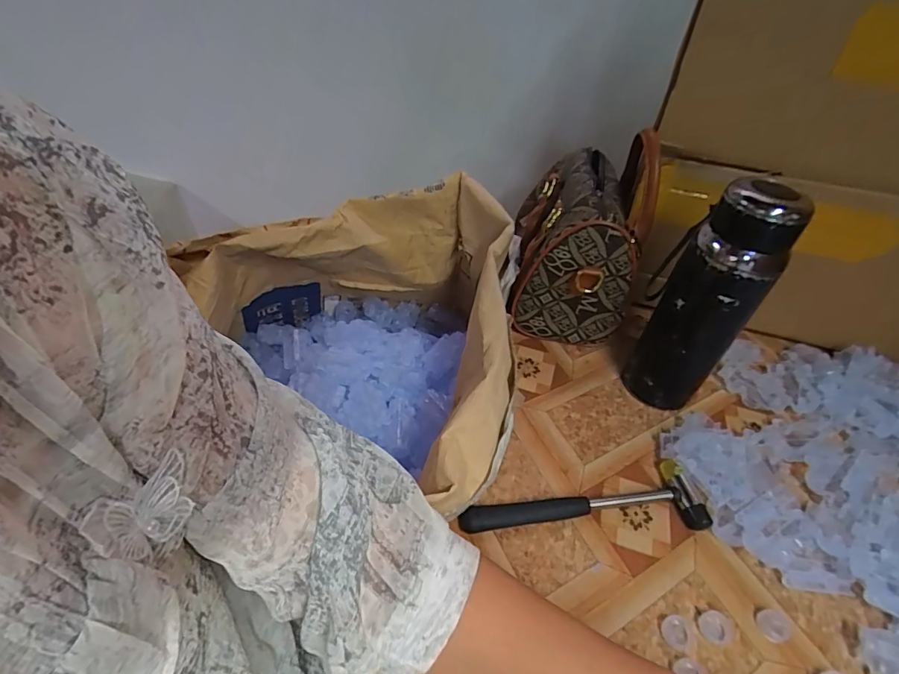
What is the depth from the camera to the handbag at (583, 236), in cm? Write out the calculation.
Edges: (597, 148), (561, 342)
Physical size across the line of sight ≈ 24.6 cm
Apparent size = √((597 − 561)² + (342 − 148)²) = 197 px
Focal length ≈ 470 px
Distance from the camera = focal length × physical size ÷ apparent size = 470 × 24.6 ÷ 197 = 58.7 cm
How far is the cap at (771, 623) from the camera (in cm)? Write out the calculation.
Edges: (756, 625), (792, 625)
Physical size across the line of sight ≈ 2.6 cm
Apparent size = 792 − 756 = 36 px
Distance from the camera = focal length × physical size ÷ apparent size = 470 × 2.6 ÷ 36 = 33.9 cm
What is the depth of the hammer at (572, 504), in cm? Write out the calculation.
Edges: (458, 517), (709, 514)
Physical size across the line of sight ≈ 21.4 cm
Apparent size = √((709 − 458)² + (517 − 514)²) = 251 px
Distance from the camera = focal length × physical size ÷ apparent size = 470 × 21.4 ÷ 251 = 40.1 cm
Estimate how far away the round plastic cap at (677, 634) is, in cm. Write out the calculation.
Edges: (675, 614), (675, 649)
Physical size across the line of sight ≈ 2.5 cm
Apparent size = 649 − 614 = 35 px
Distance from the camera = focal length × physical size ÷ apparent size = 470 × 2.5 ÷ 35 = 33.6 cm
